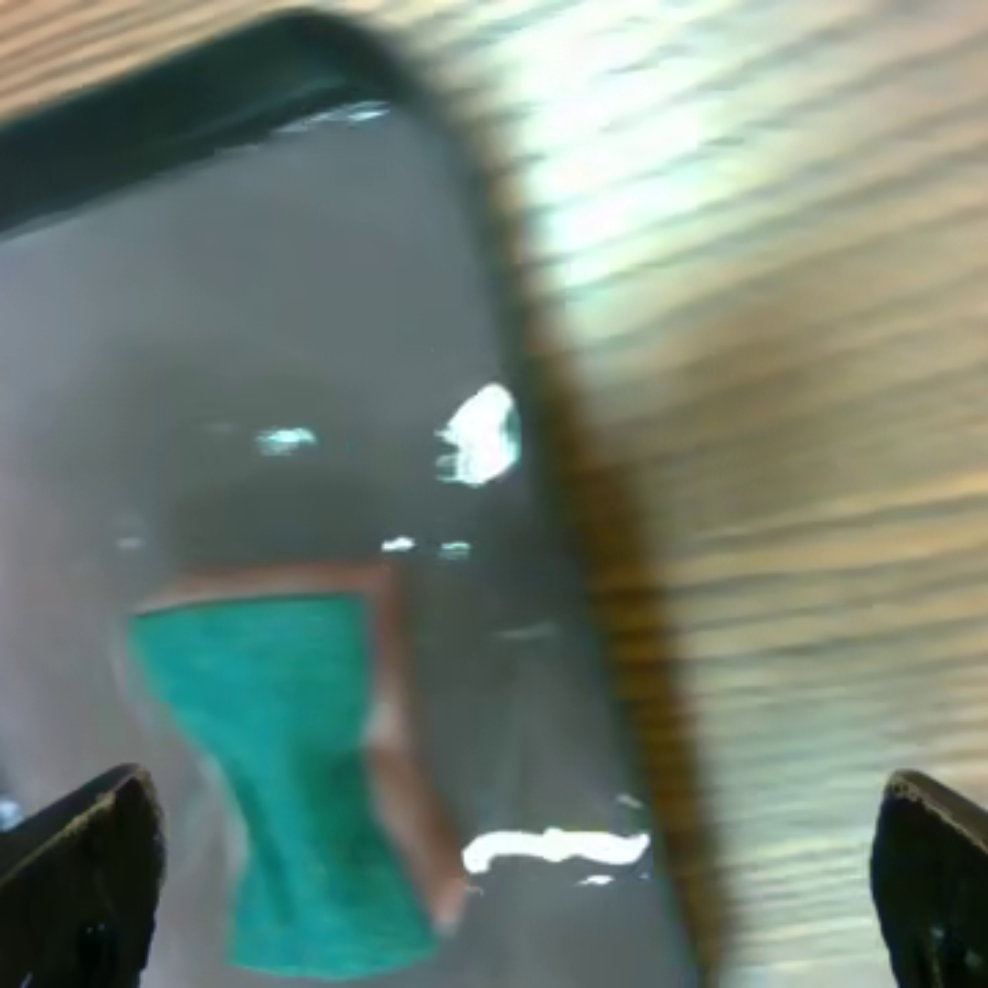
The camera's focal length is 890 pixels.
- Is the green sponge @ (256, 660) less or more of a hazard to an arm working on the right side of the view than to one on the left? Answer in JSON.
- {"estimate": "less"}
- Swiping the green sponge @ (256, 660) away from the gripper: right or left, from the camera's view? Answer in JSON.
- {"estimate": "left"}
